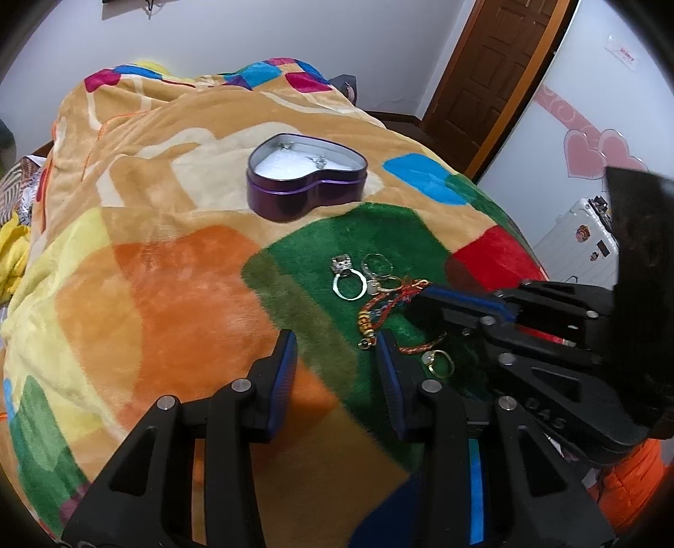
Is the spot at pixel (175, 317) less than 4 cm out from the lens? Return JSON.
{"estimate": false}

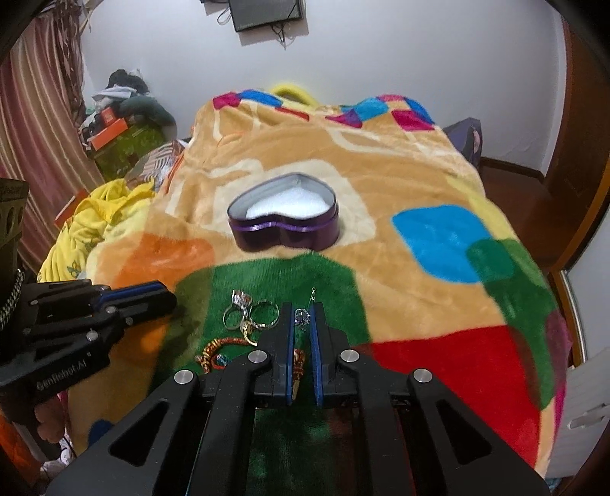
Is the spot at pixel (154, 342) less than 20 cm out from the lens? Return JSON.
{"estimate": true}

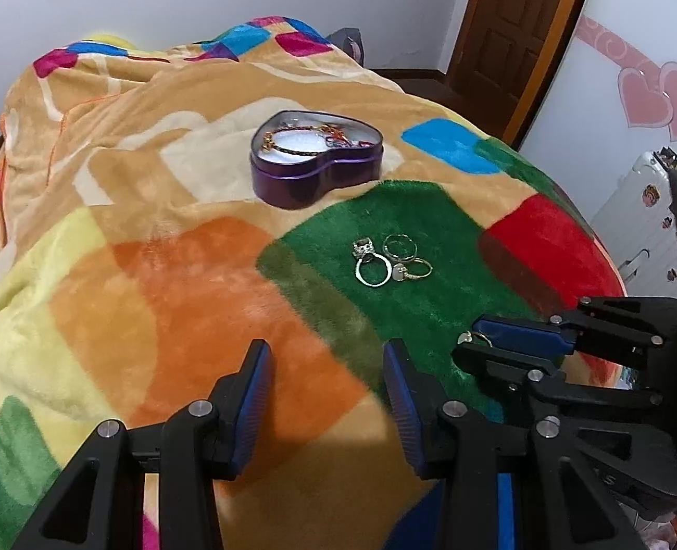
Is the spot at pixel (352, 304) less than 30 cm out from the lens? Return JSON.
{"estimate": true}

